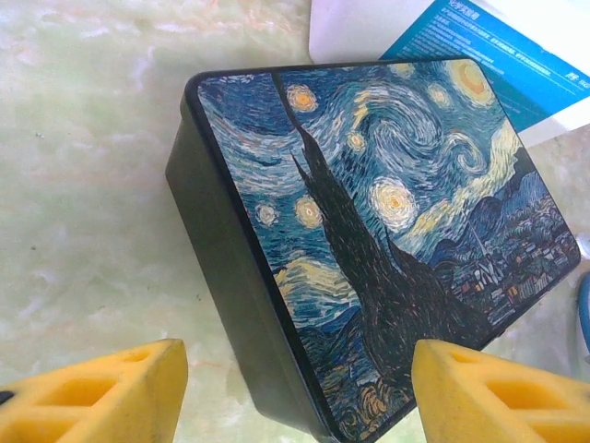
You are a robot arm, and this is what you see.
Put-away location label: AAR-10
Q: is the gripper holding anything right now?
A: No, the yellow fingers are open with nothing gripped between them.
Q: Distance, the tin near x=388, y=230 to the surface at x=20, y=137?
A: Around 210 millimeters.
Q: Please tell me the depth of the surface at x=500, y=262 as seen from the camera.
A: I'd say 218 millimeters.
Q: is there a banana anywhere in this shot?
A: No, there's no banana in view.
Q: At what distance from the camera does the tin near x=388, y=230 appear?
A: 186 millimeters from the camera.
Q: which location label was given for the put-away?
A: AAR-10
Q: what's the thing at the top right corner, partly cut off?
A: A white and blue printed box or booklet
Q: What's the z-distance of the surface at x=262, y=383 from the camera?
A: Somewhere near 189 millimeters.
